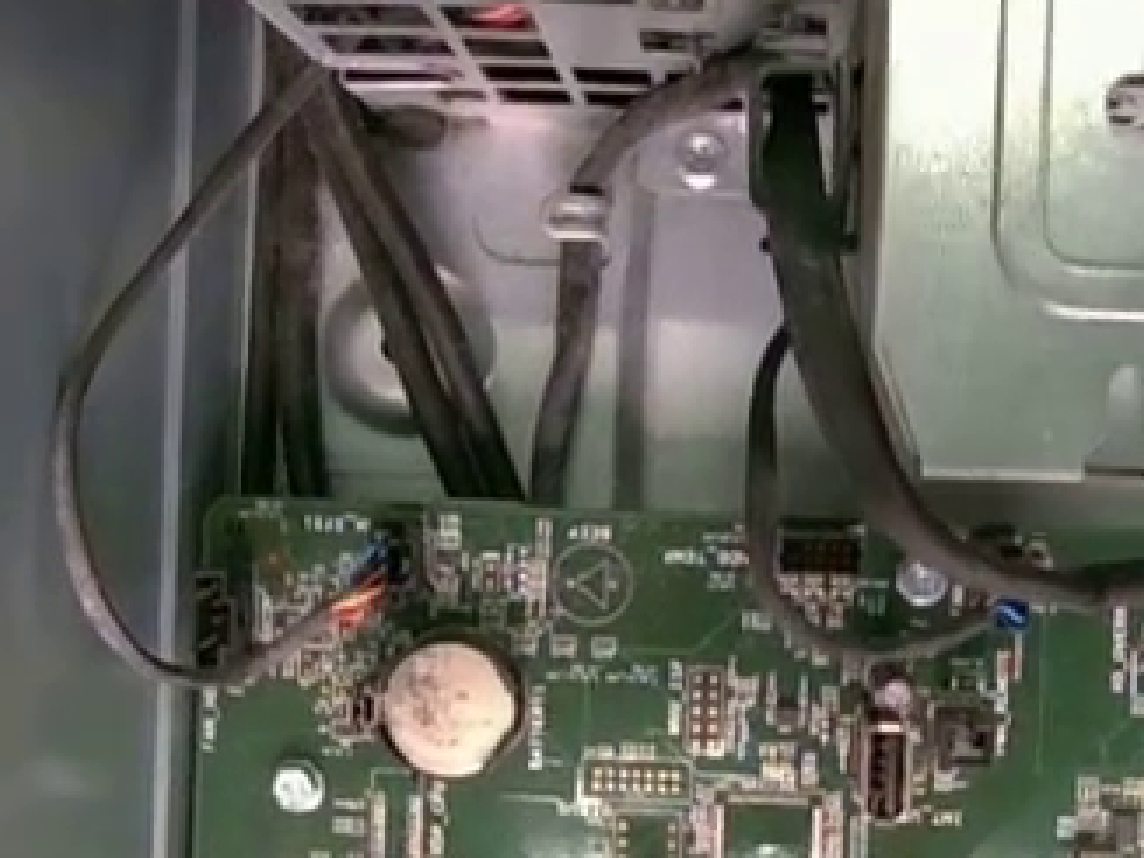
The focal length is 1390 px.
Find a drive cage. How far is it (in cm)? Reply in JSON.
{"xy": [1138, 1], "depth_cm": 13.2}
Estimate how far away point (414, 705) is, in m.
0.209
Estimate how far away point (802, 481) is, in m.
0.229
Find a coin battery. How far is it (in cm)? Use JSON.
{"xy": [446, 702], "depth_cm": 20.9}
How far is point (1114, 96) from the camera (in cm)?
13.3
